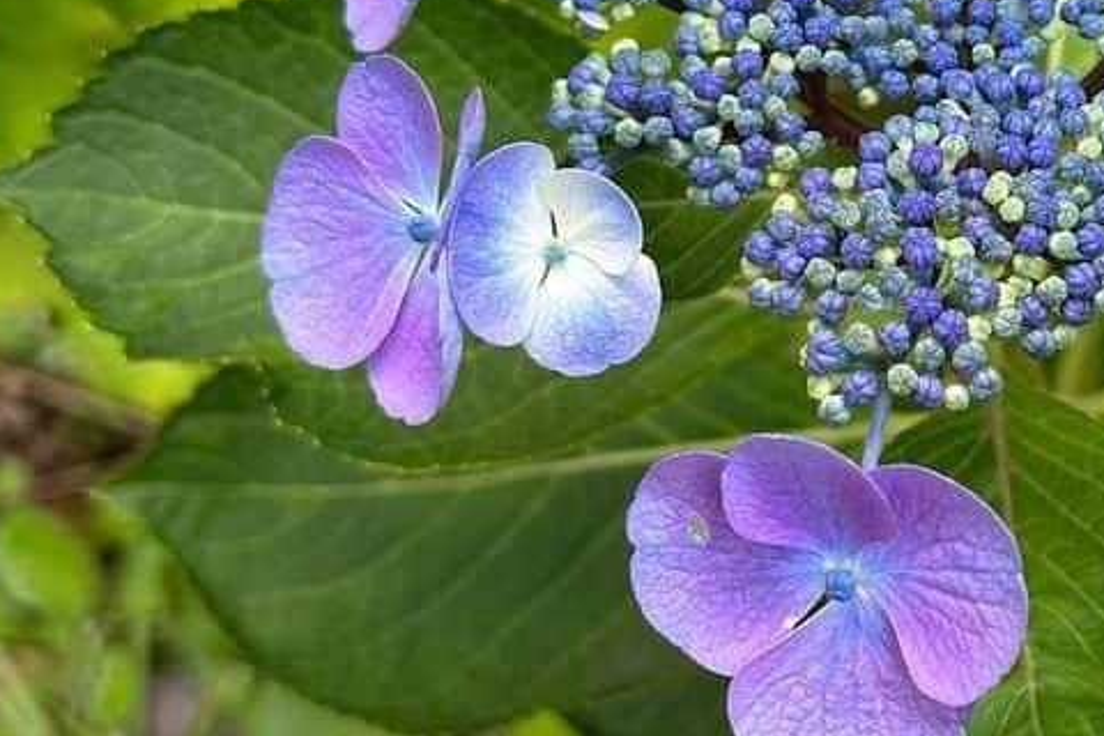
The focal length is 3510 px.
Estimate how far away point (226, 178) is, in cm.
36.5
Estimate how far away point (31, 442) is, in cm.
57.4
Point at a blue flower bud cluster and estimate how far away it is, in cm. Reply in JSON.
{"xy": [962, 40], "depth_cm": 33.3}
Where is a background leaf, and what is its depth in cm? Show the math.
Position in the image: (463, 532)
Edges: (173, 548), (806, 412)
Size in the image = √((806 - 173)² + (548 - 412)²) = 647 px
Actual size ≈ 7.2 cm
Distance = focal length · actual size / size in the image = 3510 · 7.2 / 647 = 39.1 cm
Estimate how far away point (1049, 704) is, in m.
0.33
